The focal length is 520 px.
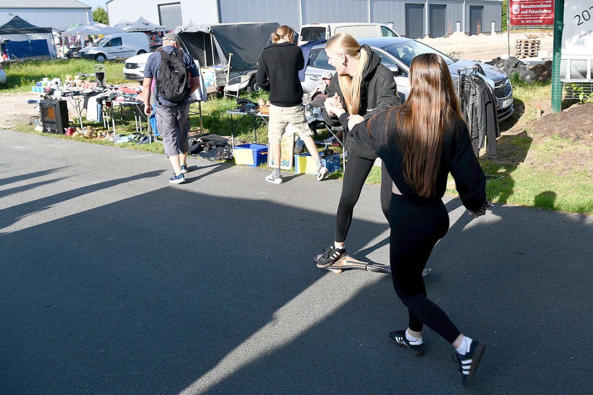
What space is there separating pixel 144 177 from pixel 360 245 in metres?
4.22

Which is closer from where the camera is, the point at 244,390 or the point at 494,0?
the point at 244,390

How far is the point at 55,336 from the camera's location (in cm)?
368

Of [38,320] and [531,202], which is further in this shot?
[531,202]

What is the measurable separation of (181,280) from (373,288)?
1.63 m

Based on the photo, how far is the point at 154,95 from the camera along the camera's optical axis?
718cm

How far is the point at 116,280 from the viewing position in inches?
177

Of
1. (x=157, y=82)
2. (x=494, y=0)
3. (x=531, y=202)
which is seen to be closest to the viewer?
(x=531, y=202)

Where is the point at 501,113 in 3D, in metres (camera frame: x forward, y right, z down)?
(8.94, 3.53, -1.44)

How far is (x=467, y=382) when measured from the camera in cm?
283

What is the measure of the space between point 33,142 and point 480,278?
10307 mm

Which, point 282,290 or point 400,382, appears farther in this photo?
point 282,290

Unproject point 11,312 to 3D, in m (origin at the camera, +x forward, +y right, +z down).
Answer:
(4.04, -2.22, 0.90)

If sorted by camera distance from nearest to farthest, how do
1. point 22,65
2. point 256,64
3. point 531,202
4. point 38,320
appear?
point 38,320 → point 531,202 → point 256,64 → point 22,65

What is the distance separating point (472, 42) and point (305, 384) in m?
39.2

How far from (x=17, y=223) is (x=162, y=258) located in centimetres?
238

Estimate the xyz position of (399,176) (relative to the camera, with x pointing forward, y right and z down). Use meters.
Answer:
(2.77, 0.55, -0.11)

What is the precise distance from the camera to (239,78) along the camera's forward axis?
1652 centimetres

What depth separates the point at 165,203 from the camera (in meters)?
6.59

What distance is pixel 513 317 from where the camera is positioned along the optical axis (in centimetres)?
358

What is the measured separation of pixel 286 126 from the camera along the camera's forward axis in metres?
7.43

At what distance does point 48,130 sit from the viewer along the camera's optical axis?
12.3 metres

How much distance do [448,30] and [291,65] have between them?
42687 millimetres
